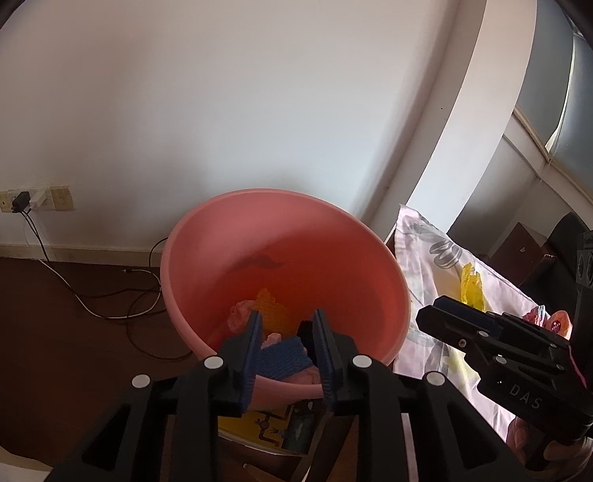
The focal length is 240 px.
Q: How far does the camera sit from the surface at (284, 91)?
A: Approximately 19.4in.
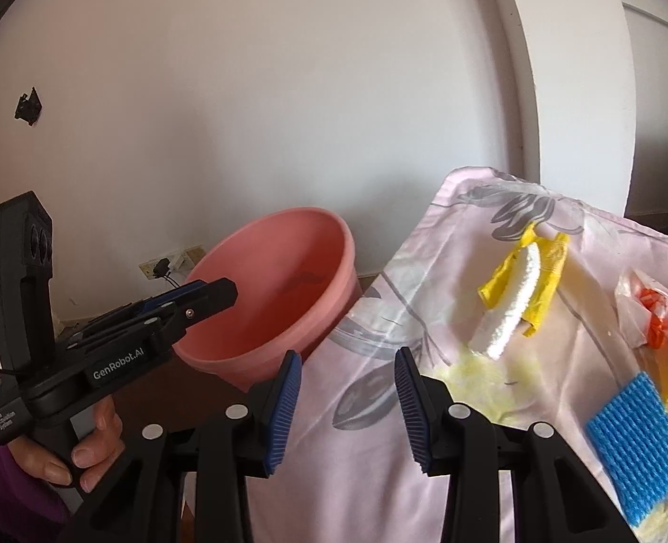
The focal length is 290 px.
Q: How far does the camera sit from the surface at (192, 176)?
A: Approximately 29.2in.
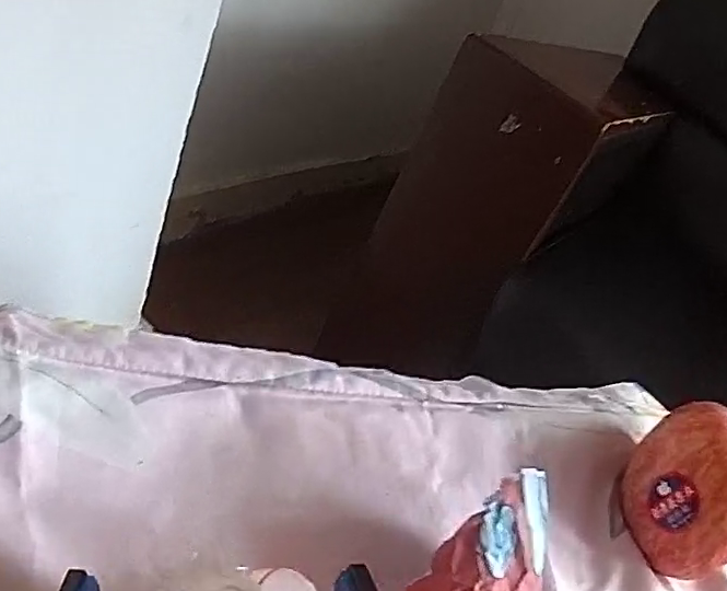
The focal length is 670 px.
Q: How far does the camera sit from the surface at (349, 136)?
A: Approximately 54.3in.
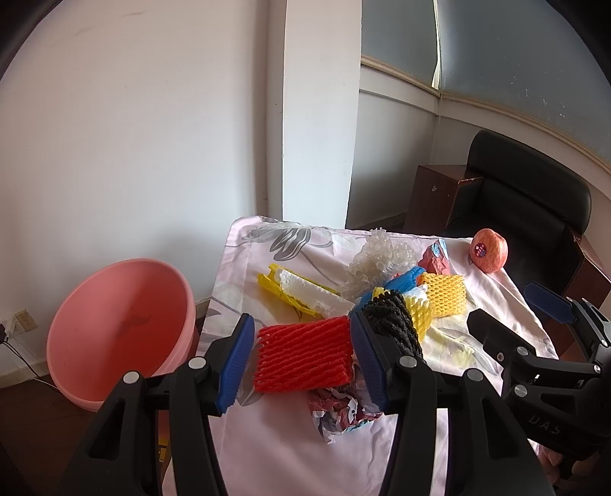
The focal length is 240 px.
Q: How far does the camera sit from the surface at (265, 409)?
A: Approximately 6.8in.
